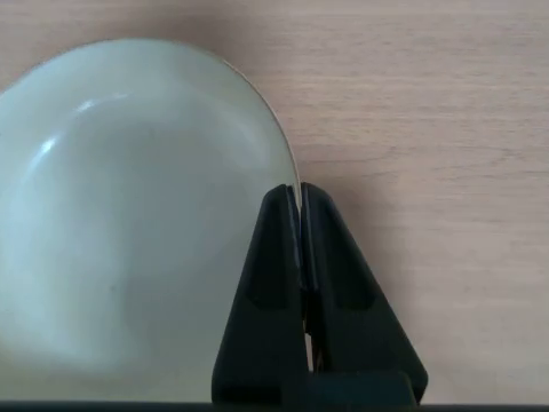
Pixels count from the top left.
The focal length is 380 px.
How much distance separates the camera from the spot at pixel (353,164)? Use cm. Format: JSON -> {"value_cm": 15.7}
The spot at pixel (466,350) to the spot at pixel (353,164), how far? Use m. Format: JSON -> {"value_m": 0.083}
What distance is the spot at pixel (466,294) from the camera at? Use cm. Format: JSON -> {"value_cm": 14.4}
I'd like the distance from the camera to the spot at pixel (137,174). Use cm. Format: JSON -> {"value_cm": 17.0}
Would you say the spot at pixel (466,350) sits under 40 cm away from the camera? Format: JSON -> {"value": true}
